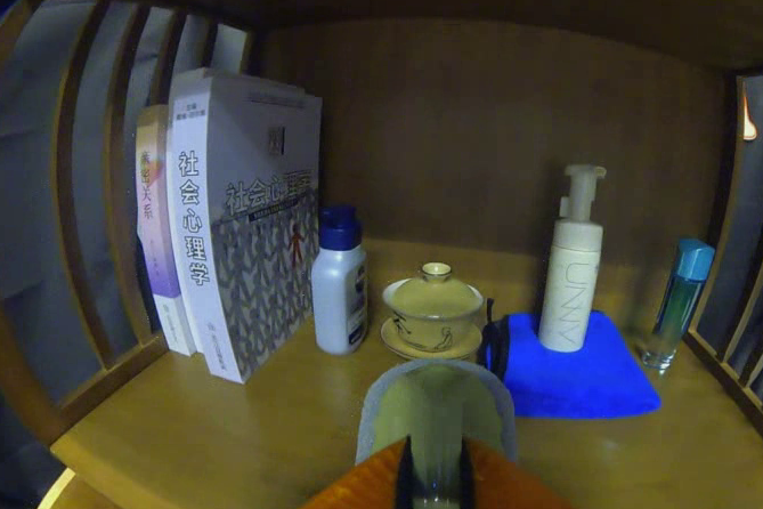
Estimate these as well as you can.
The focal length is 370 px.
Query: To shove the blue-capped bottle located at (x=695, y=255) toward the middle of the image, which side of it do you press on, right or left?
Result: right
Query: Want the blue-capped bottle located at (x=695, y=255) farther from the image centre? Push it from which side, left or right?
Result: left
